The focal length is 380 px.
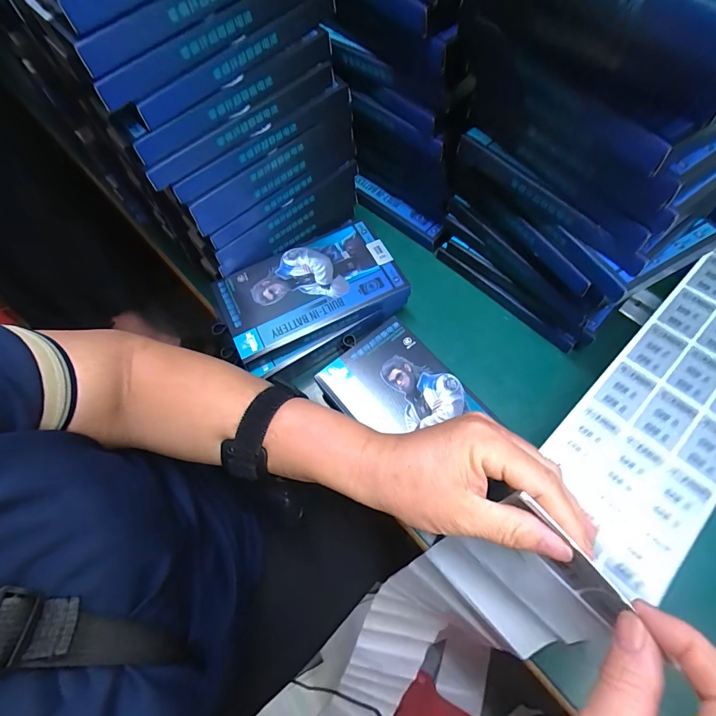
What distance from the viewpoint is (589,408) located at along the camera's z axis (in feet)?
0.899

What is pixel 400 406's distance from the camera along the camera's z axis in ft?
1.059

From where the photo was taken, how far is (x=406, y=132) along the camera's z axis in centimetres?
33.6

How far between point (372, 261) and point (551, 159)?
162mm

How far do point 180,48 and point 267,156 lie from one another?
3.49 inches

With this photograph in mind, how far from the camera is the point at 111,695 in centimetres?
18.2

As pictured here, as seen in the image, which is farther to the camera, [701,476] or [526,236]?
[526,236]

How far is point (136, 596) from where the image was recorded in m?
0.215

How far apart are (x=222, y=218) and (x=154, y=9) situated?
0.131 meters

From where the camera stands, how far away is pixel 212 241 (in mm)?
324

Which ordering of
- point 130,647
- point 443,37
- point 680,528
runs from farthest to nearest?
point 443,37 → point 680,528 → point 130,647

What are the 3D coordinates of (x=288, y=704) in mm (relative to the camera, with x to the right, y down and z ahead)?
(-151, 753, 823)

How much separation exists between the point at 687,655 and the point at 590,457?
0.383 ft

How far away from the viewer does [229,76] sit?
0.259 m

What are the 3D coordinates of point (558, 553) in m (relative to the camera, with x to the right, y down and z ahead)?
(0.106, 0.103, 0.199)

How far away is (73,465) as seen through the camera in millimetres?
214

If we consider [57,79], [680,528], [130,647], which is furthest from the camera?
[57,79]

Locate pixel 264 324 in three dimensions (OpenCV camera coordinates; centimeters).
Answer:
(-8.4, -3.0, 33.8)

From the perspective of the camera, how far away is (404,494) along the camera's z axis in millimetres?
218

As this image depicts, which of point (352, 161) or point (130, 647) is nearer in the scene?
point (130, 647)

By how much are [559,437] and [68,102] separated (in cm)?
50.9

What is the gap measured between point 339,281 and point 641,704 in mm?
321
